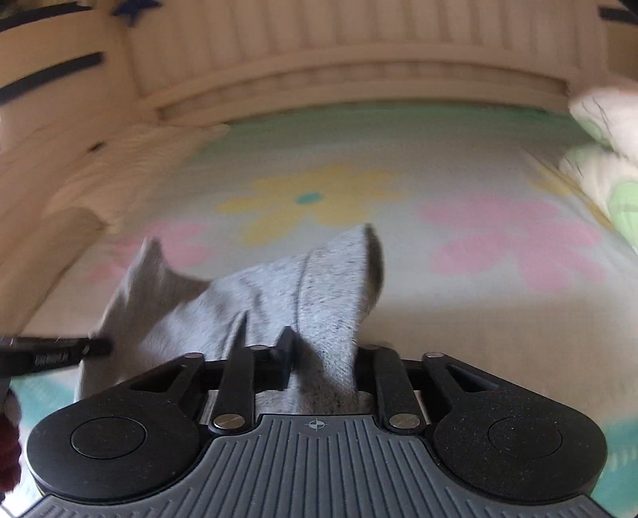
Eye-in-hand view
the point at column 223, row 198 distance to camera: 523 mm.
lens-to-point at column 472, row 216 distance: 369 mm.
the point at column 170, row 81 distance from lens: 775 mm.
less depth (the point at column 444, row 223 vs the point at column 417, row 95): The point at column 444, row 223.
